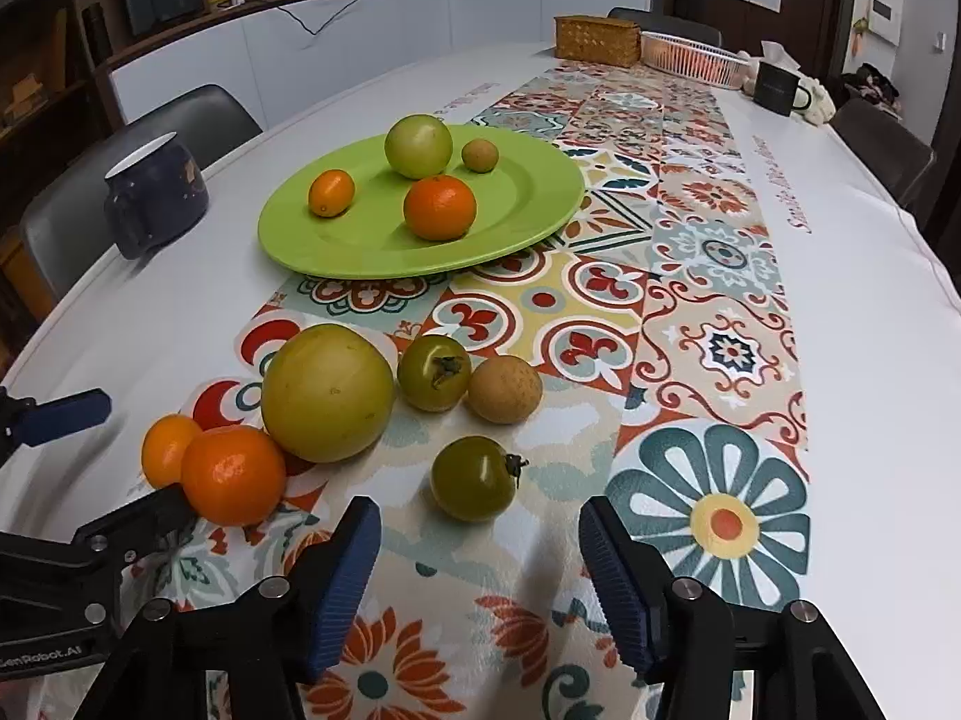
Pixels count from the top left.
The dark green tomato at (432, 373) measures 3cm across.
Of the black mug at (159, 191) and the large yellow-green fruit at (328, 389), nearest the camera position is the large yellow-green fruit.
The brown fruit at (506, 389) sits 15cm from the camera.
